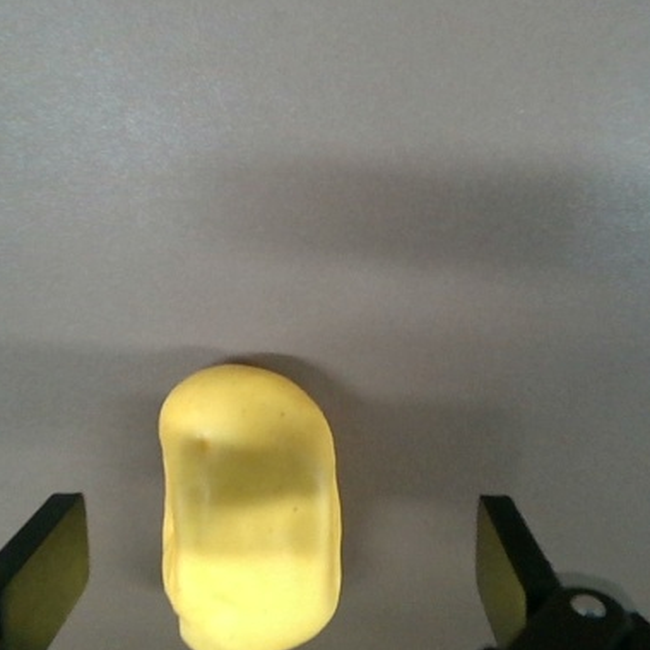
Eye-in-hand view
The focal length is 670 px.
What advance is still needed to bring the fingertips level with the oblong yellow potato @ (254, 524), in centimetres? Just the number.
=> 0.6
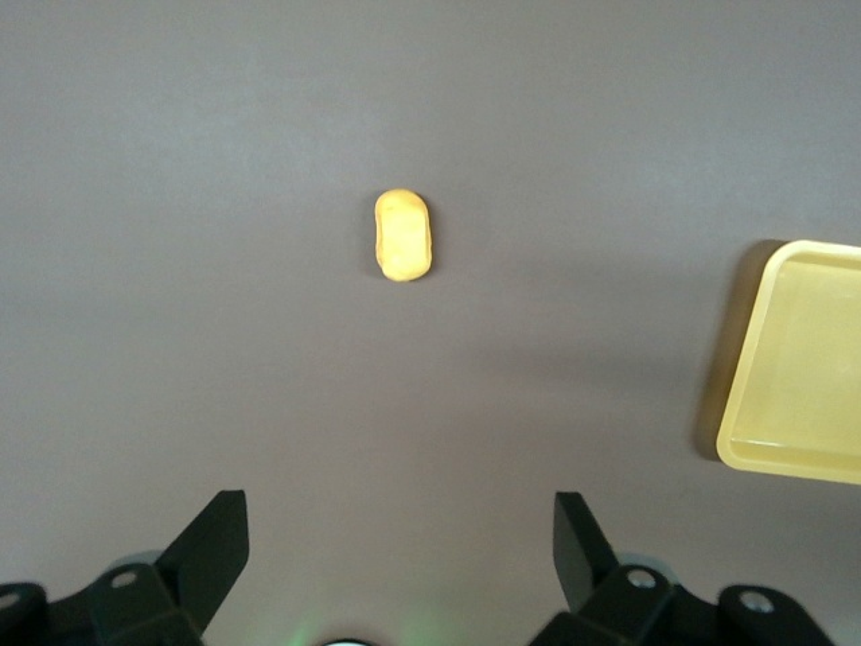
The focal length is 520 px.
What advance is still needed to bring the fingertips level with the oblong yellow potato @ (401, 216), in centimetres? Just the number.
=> 34.9
